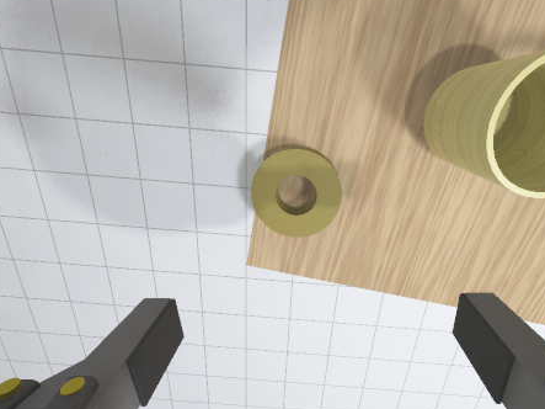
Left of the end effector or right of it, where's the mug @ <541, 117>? Right
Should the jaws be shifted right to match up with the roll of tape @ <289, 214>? No
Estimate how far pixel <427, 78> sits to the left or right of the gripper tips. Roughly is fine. Right: 8 centimeters
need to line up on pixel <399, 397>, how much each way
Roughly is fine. Right: 10 centimeters / down: 24 centimeters
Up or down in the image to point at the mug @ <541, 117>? Up
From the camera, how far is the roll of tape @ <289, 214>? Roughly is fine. About 23 centimeters
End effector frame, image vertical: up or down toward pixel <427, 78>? Up
